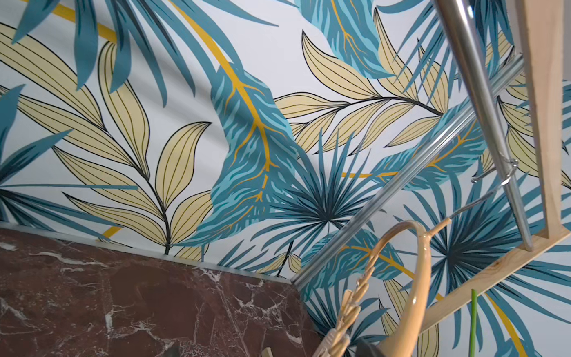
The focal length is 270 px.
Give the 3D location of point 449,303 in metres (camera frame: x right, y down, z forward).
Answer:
(0.267, 0.193, 0.453)

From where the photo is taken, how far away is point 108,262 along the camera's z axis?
55.0 centimetres

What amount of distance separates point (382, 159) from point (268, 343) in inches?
23.45

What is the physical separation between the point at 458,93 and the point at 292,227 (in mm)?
603

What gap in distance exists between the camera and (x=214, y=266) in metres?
0.798

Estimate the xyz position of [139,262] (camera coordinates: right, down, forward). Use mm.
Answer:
(-340, 182, 605)

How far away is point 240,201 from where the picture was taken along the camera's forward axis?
2.352 feet

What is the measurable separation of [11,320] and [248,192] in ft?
1.600

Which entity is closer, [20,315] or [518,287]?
[20,315]

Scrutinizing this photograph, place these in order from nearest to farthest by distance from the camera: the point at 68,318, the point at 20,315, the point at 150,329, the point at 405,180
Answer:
the point at 20,315, the point at 68,318, the point at 150,329, the point at 405,180

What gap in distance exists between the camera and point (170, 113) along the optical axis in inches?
20.24

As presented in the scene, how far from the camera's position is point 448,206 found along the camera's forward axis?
81.7cm

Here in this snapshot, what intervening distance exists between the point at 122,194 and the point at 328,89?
1.628 ft

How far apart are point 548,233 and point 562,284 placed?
363 mm

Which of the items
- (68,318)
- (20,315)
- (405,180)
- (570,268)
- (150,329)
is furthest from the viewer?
(405,180)

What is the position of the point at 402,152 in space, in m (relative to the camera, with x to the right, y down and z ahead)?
(0.359, -0.072, 0.885)

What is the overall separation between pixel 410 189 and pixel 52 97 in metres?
0.923

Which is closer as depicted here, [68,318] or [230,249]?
[68,318]

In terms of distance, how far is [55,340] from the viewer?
0.392 m

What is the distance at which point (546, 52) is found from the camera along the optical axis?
14.7cm

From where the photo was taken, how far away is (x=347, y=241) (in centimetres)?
99.1

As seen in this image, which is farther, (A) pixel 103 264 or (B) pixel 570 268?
(B) pixel 570 268

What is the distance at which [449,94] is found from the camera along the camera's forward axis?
0.821 metres
